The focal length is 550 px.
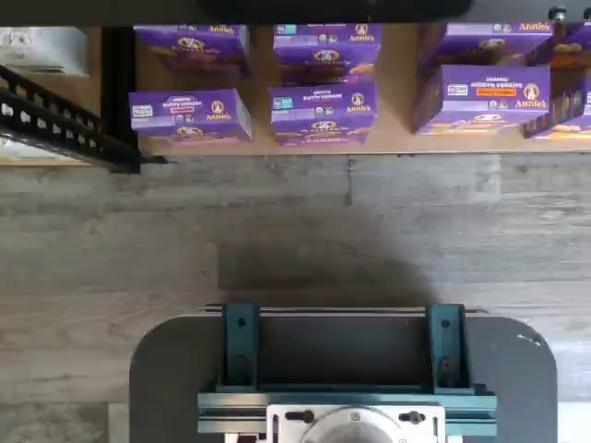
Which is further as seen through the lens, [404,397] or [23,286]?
[23,286]

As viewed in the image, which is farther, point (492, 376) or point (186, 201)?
point (186, 201)

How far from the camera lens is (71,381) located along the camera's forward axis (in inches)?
39.51

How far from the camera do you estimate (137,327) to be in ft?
3.27

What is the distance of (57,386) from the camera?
3.297 feet

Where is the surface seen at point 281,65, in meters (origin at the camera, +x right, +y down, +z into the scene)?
(-0.031, -0.233, 0.787)

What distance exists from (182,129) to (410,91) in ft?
1.25

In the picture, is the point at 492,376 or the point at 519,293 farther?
the point at 519,293

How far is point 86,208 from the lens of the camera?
1.00m

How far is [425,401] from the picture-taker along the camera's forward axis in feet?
1.95

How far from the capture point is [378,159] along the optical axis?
0.98 metres

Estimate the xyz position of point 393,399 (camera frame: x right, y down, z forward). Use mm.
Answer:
(96, 178, 593)

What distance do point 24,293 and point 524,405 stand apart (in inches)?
33.06

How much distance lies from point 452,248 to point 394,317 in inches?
13.92

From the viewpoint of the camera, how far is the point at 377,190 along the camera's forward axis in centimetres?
98.0

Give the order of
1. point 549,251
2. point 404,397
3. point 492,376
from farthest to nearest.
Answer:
point 549,251 > point 492,376 > point 404,397

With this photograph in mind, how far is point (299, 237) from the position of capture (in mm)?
986

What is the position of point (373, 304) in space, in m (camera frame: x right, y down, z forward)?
(0.124, 0.128, 0.982)

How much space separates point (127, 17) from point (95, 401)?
2.769 ft

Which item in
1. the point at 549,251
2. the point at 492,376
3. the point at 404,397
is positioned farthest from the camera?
the point at 549,251

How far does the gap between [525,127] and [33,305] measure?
0.90 m

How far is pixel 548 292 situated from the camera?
0.97 metres

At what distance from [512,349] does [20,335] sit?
2.724 feet
